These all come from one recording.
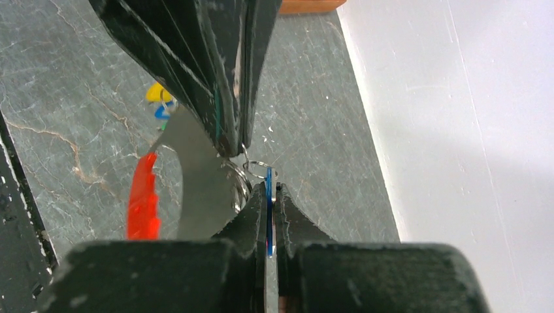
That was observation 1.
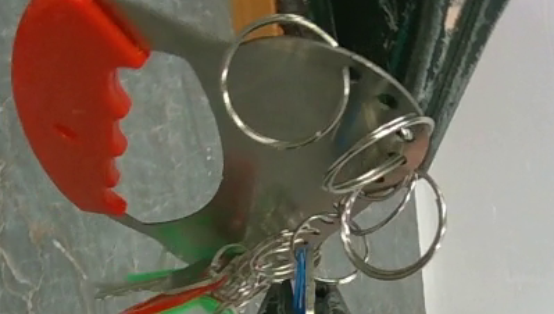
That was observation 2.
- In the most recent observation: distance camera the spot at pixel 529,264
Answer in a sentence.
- In camera coordinates, the spot at pixel 529,264 has a depth of 29.5 inches.
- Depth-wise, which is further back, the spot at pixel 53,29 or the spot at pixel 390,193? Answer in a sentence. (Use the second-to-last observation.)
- Of the two, the spot at pixel 53,29 and the spot at pixel 390,193, the farther is the spot at pixel 390,193.
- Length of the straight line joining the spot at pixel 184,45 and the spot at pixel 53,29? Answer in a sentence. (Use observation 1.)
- The distance separating the spot at pixel 184,45 and the spot at pixel 53,29 is roughly 12.9 inches.
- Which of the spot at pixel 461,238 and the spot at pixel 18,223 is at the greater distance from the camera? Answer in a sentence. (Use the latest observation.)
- Given the spot at pixel 461,238 and the spot at pixel 18,223, the farther one from the lens is the spot at pixel 461,238.
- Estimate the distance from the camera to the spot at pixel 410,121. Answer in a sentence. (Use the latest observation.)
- Seen from the camera, the spot at pixel 410,121 lies at a depth of 5.0 inches.
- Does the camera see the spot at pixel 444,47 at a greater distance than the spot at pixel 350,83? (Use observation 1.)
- Nope.
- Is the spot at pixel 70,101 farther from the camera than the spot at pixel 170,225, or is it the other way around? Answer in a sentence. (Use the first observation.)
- Of the spot at pixel 70,101 and the spot at pixel 170,225, the one with the larger depth is the spot at pixel 170,225.
